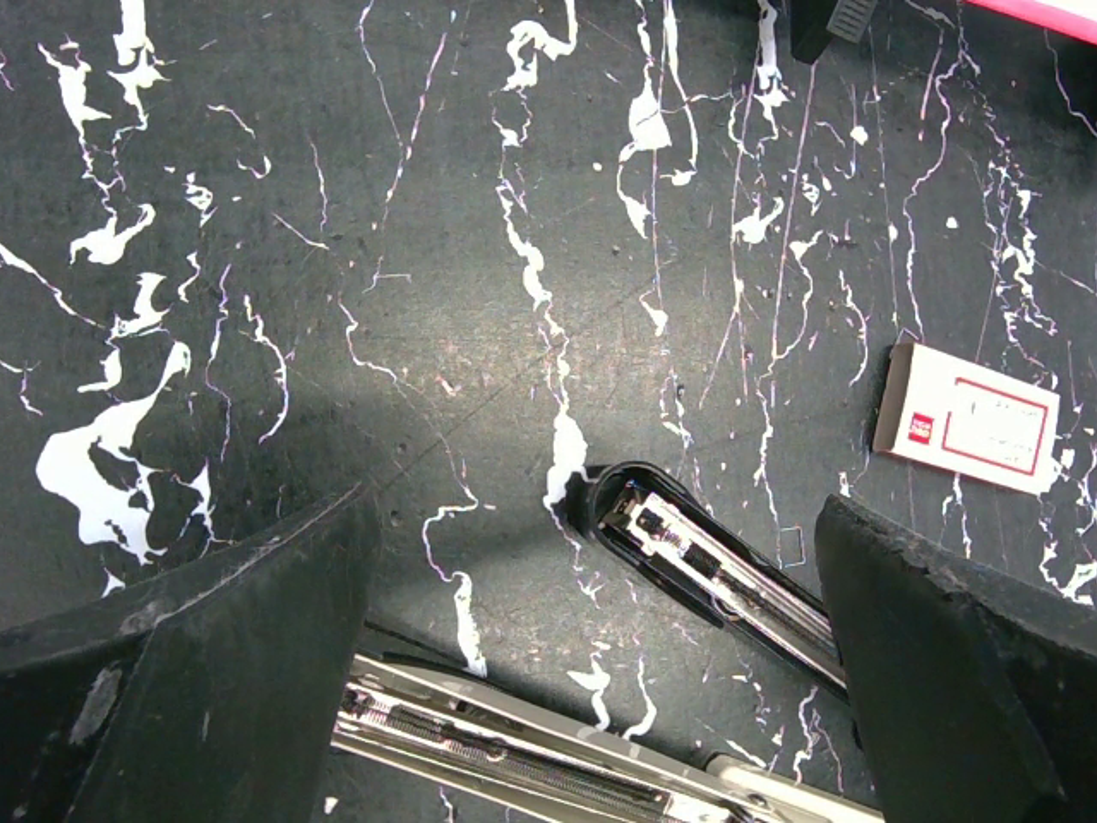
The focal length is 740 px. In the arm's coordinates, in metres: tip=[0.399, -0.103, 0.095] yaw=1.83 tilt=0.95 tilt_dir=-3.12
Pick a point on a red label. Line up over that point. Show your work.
Red label: at (923, 424)
Going straight down, the gripper lands at: (514, 486)
Offset right in the image ≈ 0.139 m
Offset up in the image ≈ 0.019 m
Image right, in the arm's axes = (cos(yaw), sin(yaw)) = (cos(1.83), sin(1.83)) = (-0.256, 0.967)
Image up, in the arm's axes = (-sin(yaw), cos(yaw)) = (-0.967, -0.256)
Move = offset right × image right + offset up × image up = 0.139 × (-0.256, 0.967) + 0.019 × (-0.967, -0.256) = (-0.054, 0.130) m
Target = tip + move = (0.399, -0.103) + (-0.054, 0.130) = (0.345, 0.027) m
Length of the move = √((-0.054)² + 0.130²) = 0.141 m
Lined up already (within 0.02 m)? 0.141 ≥ 0.02, so no
